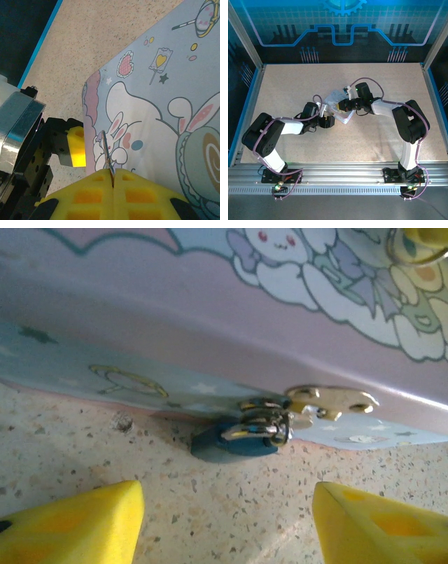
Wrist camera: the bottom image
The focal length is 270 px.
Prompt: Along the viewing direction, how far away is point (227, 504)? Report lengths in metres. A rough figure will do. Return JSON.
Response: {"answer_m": 0.11}

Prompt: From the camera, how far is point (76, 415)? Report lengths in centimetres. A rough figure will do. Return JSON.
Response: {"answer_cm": 10}

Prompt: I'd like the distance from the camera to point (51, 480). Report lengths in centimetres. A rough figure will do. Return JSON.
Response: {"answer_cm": 9}

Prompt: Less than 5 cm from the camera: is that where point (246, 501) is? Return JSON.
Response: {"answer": false}

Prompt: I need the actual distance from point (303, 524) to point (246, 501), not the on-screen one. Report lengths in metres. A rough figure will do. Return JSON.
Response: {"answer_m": 0.03}

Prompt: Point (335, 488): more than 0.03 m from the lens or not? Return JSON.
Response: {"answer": true}

